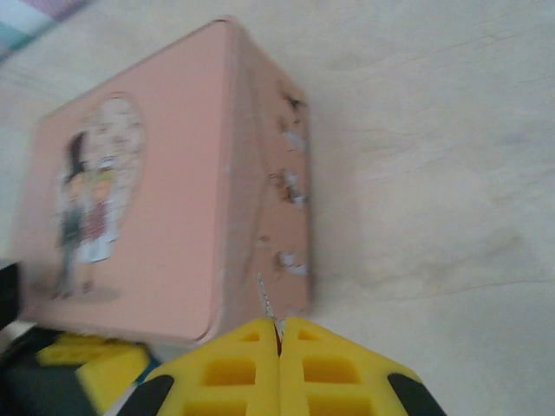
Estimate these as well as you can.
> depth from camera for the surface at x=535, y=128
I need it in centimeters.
17.7
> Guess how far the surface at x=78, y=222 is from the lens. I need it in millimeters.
233
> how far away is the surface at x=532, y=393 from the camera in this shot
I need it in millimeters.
167
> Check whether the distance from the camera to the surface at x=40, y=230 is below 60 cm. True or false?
true
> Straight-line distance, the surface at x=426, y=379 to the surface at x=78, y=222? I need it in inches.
9.5
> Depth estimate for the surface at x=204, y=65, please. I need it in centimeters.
18.8
